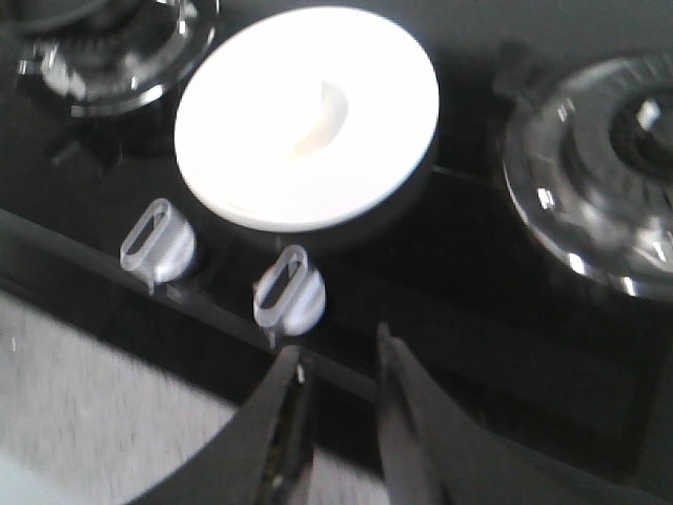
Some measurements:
Prompt: Measure how much further back point (641, 424) is relative to point (472, 458).
A) 105mm
B) 57mm
C) 193mm
Response: C

Prompt: Measure how much further back point (190, 73) is relative to point (489, 276).
A) 420mm
B) 814mm
C) 112mm
D) 217mm
Response: C

Prompt: Please give distance of point (506, 376) from point (472, 458).
A) 232mm
B) 373mm
Response: A

Prompt: Of point (291, 465) and point (506, 376), is the latter farther from the camera?
A) Yes
B) No
Response: A

Prompt: Checking: how far is point (641, 424) from point (291, 465)?
A) 520mm
B) 247mm
Response: B

Prompt: In this picture, how far from the camera is point (477, 296)?
A) 305mm
B) 567mm
C) 1967mm
D) 1056mm
Response: A

